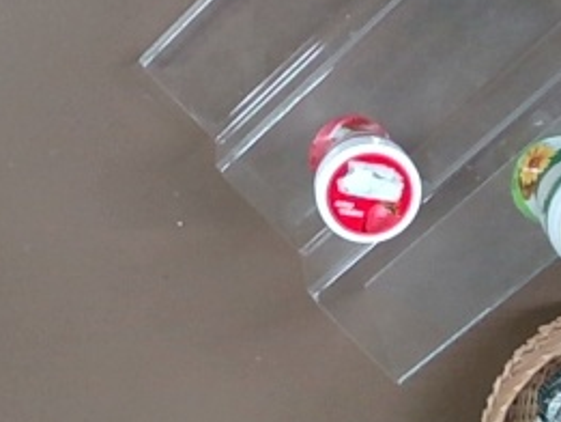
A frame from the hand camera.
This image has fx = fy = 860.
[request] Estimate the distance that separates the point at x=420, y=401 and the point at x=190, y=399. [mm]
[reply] The estimated distance from the point at x=190, y=399 to the point at x=420, y=401 is 174 mm.
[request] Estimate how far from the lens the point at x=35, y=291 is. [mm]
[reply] The range from the camera to the point at x=35, y=291 is 622 mm.
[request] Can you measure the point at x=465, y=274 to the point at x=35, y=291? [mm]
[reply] The Euclidean distance from the point at x=465, y=274 to the point at x=35, y=291 measures 307 mm.
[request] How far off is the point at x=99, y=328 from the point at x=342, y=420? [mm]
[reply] The distance separating the point at x=342, y=420 and the point at x=99, y=328 is roughly 197 mm.
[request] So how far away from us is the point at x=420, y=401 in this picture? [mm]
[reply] The z-distance from the camera to the point at x=420, y=401 is 660 mm.
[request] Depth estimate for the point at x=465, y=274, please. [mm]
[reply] Along the camera's viewing axis, the point at x=465, y=274 is 579 mm out.
